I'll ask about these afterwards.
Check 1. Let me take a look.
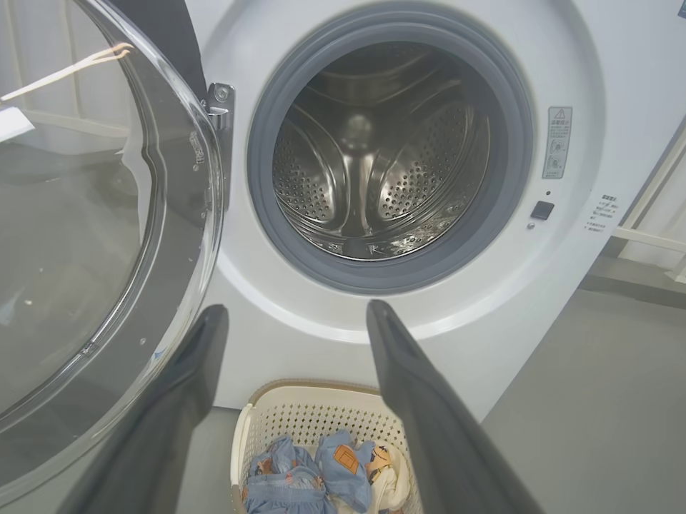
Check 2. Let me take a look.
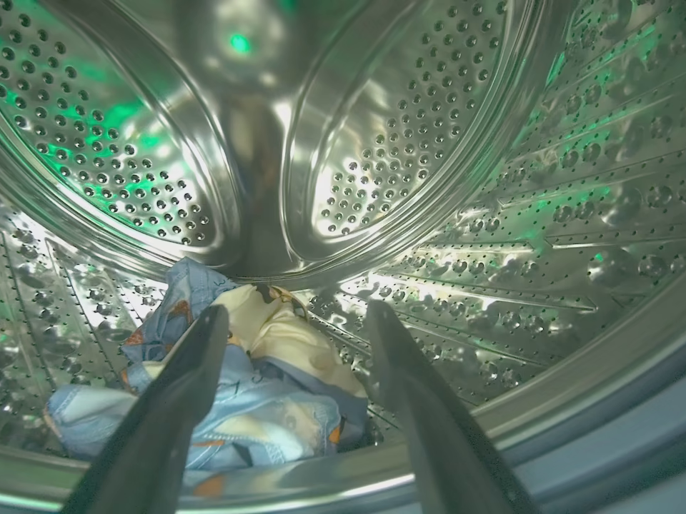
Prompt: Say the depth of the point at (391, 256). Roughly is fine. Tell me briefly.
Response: Maybe 0.37 m.

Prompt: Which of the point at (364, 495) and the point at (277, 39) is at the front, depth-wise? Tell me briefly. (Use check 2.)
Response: The point at (364, 495), it seems.

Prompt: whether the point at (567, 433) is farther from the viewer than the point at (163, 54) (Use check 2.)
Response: No.

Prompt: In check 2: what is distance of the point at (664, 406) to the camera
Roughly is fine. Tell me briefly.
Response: Roughly 0.12 m from the viewpoint.

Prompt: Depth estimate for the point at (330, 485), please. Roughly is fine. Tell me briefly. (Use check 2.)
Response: 0.15 m, roughly.

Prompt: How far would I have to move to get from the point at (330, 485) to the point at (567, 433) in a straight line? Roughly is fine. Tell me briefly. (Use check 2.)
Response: About 0.10 m.

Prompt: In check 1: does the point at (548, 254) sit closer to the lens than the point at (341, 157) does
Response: Yes.

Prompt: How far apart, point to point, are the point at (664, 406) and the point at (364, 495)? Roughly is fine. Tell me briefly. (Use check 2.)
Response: roughly 0.11 m

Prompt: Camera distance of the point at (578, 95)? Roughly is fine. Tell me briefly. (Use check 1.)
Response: About 0.39 m from the camera.

